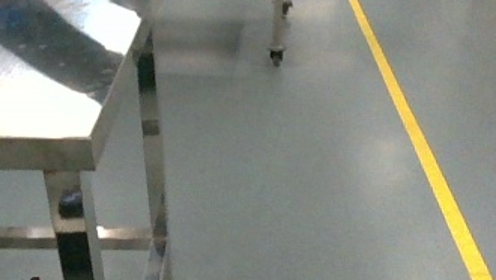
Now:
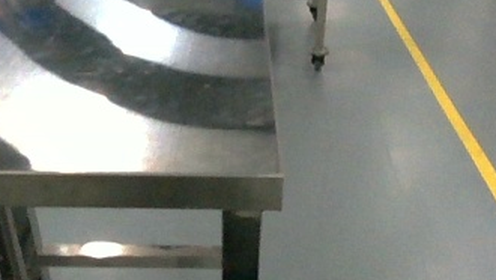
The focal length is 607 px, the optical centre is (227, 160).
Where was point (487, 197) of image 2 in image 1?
[425, 186]
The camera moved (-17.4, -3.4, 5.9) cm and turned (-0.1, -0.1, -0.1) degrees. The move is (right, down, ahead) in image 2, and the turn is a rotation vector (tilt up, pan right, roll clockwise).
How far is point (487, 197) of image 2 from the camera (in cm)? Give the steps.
Same point in image 1: (425, 186)
Lens distortion: small
With the camera's turn undone = (425, 186) rotated by (0.1, 0.1, 0.1) degrees = (426, 185)
Shift in x = 426 - 487 = -61 px
Pixels from centre = 426 - 227 = 199 px
Depth = (focal length × move right - pixels from centre × move ahead) / shift = (607 × (-17.4) - 199 × 5.9) / (-61) = (-10561.8 - 1174.1) / (-61) = -11735.9 / (-61) = 192.4 cm
